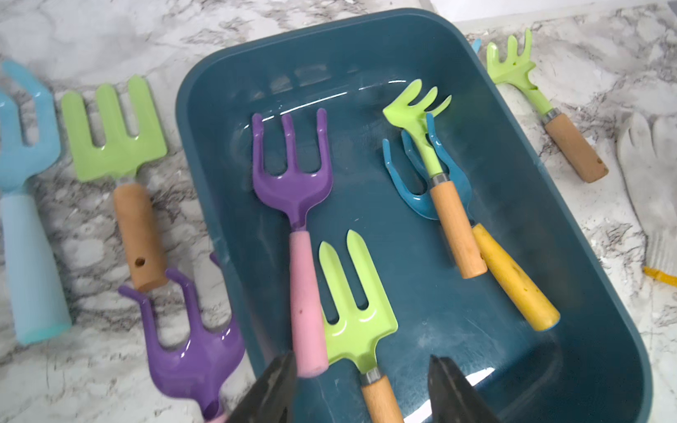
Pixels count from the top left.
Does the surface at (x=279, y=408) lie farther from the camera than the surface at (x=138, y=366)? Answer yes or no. No
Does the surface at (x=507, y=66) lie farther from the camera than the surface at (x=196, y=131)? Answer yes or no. Yes
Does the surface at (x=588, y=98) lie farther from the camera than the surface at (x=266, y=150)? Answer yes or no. Yes
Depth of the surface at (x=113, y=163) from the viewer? 0.249 m
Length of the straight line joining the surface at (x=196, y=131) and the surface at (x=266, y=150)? 0.064 m
